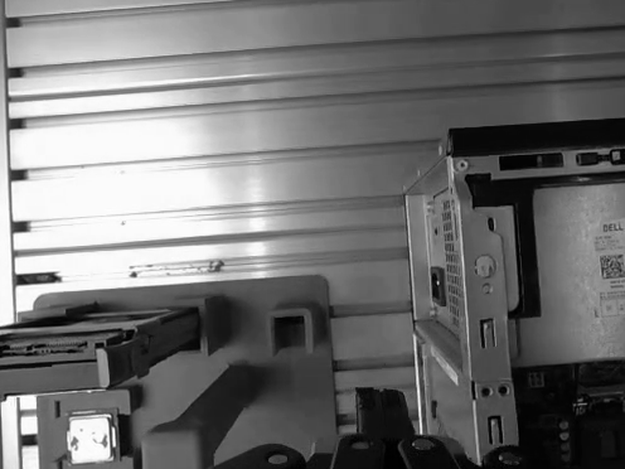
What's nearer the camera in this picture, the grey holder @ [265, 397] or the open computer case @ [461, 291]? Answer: open computer case
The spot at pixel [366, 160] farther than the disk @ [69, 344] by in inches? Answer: 5.8
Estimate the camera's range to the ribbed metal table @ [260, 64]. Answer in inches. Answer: 15.0
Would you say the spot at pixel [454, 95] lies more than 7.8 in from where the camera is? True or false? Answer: true
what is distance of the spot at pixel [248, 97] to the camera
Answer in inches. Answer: 15.1
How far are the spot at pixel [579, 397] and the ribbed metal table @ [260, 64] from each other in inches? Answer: 13.2
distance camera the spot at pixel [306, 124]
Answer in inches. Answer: 14.9
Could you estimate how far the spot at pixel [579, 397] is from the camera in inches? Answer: 13.2
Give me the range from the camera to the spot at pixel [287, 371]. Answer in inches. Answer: 14.5
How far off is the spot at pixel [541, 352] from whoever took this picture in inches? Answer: 8.1
